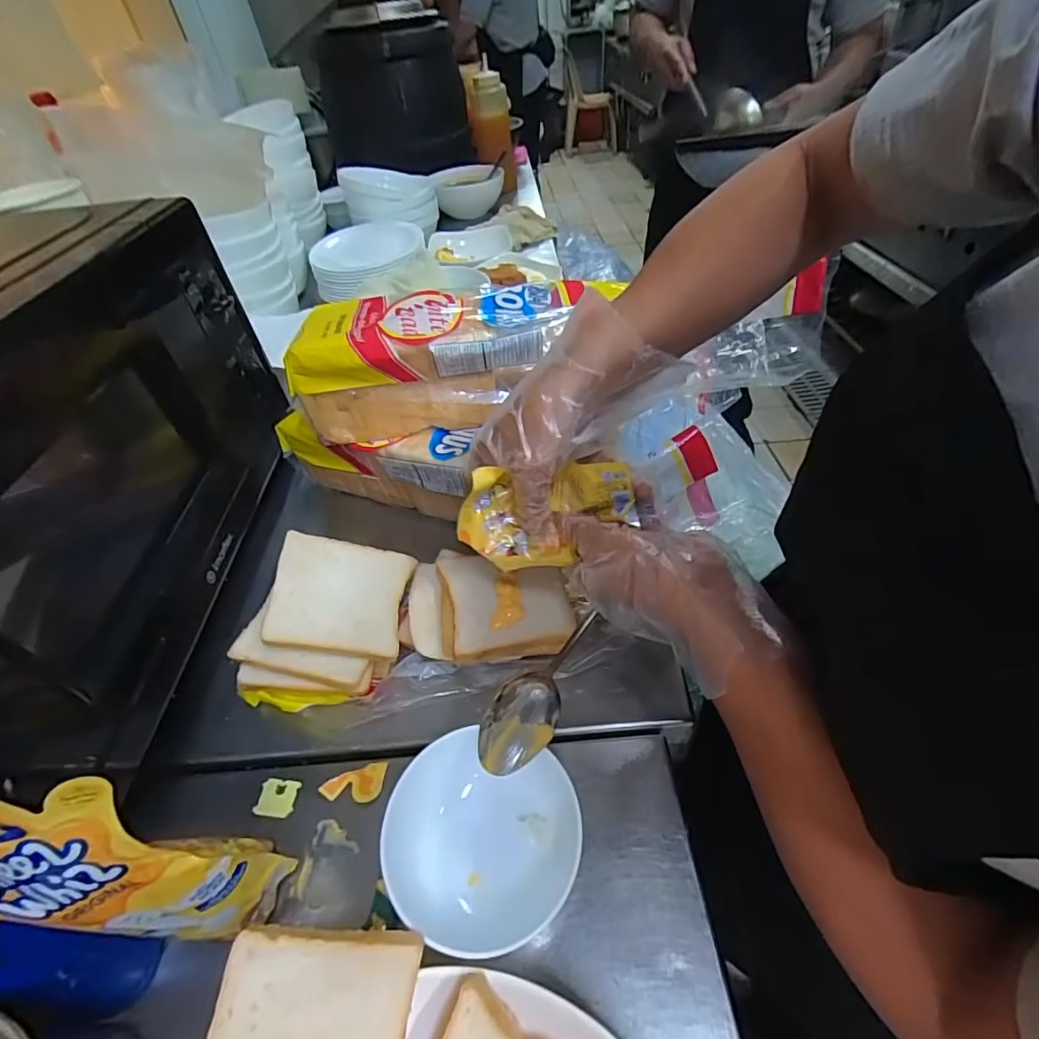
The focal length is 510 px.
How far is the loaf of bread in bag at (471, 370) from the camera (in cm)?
46.5
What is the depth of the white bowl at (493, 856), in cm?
29.0
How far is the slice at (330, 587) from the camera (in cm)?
37.4
